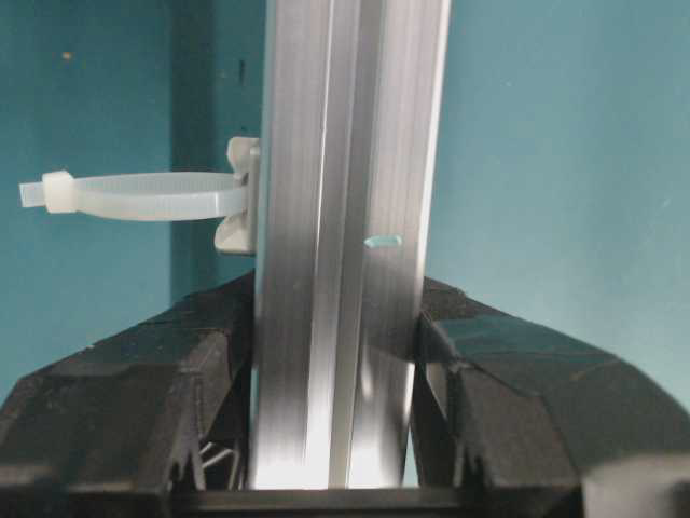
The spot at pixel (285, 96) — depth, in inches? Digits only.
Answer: 4.3
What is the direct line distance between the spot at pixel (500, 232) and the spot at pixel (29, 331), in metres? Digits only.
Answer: 0.142
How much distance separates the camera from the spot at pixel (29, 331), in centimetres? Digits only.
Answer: 20.3
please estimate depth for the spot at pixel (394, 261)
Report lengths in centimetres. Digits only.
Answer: 11.5
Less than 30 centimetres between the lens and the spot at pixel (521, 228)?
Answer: Yes
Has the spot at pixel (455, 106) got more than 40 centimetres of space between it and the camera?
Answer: No
